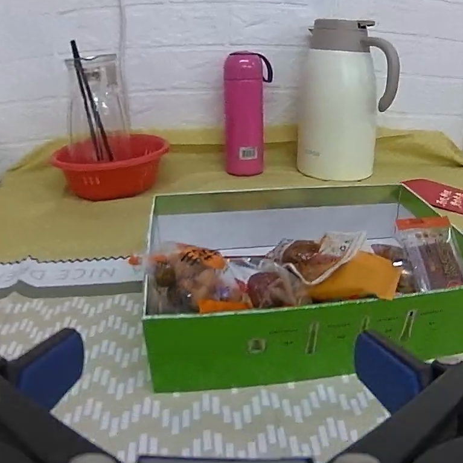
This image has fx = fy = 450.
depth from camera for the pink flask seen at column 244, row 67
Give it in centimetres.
66.9 centimetres.
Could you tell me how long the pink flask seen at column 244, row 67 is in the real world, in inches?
7.9 inches.
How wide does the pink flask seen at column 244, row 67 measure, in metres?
0.062 metres.
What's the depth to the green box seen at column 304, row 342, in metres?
0.293 metres.
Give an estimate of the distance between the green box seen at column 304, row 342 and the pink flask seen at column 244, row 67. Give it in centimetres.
49.7 centimetres.
